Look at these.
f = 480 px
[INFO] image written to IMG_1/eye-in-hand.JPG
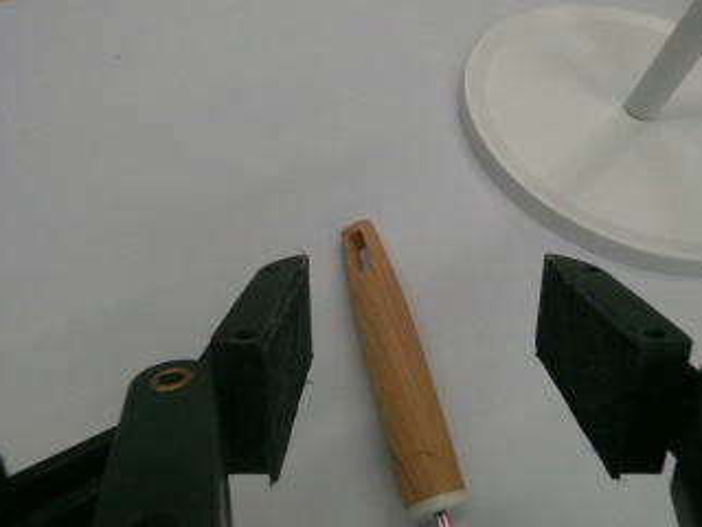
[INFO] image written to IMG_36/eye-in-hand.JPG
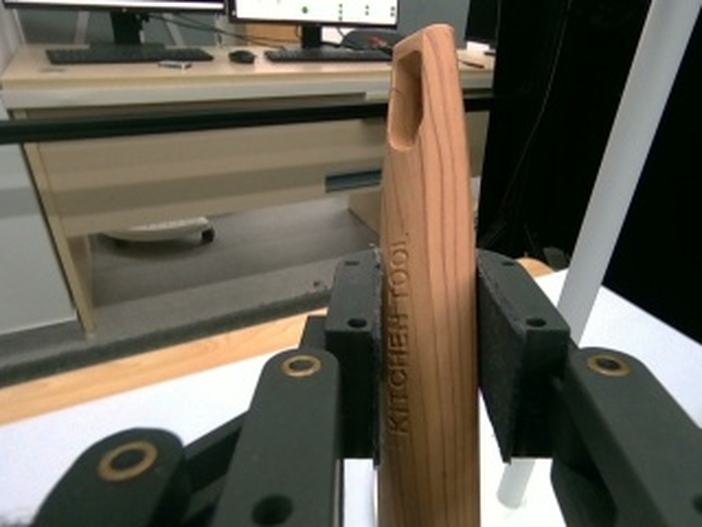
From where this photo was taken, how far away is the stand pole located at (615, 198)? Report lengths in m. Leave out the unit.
0.232
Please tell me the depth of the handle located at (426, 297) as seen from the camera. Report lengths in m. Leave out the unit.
0.090
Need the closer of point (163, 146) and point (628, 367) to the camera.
point (628, 367)
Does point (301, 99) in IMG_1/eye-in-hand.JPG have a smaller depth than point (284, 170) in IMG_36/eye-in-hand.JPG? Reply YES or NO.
YES
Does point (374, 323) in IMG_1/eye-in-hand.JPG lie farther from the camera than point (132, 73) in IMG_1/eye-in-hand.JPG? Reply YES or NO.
NO
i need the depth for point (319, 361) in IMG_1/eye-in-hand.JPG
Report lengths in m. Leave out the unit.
0.193
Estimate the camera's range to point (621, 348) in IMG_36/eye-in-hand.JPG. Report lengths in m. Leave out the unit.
0.528
